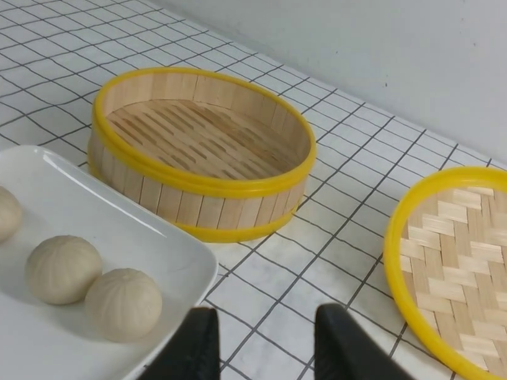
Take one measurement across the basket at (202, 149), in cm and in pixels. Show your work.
Actual size ≈ 22.4 cm
Opposite edges: (101, 89), (299, 202)
Apparent size = sqrt((299 - 101)^2 + (202 - 89)^2) = 228 px
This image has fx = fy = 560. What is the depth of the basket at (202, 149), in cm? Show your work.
Distance from the camera = focal length * actual size / apparent size = 560 * 22.4 / 228 = 55.0 cm
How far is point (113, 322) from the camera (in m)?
0.377
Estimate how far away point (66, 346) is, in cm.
38.2
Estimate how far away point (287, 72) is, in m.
0.863
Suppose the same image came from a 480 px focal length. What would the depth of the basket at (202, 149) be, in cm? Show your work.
Distance from the camera = focal length * actual size / apparent size = 480 * 22.4 / 228 = 47.2 cm
